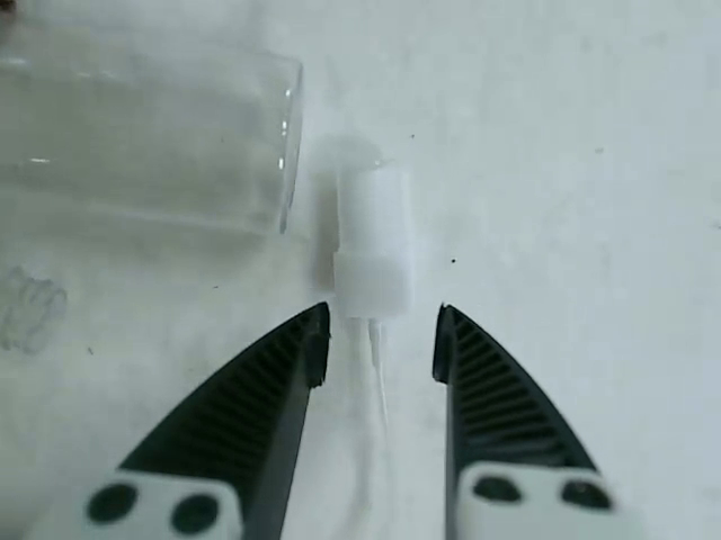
Distance of the spot at 152,397 relative to the toppled bottle at 147,146? Give it in mm. Roughly is fine. Say it as you would aloud. Answer: Seventy-eight millimetres
Could you estimate how far the toppled bottle at 147,146 is from the camera? Give it in mm. Roughly is fine. Say it as you would aloud. Answer: One hundred forty-five millimetres
Estimate the true distance between the spot at 248,153 and the spot at 238,300. Give it in mm. Roughly is fine. Say it as you would aloud. Answer: Forty-five millimetres
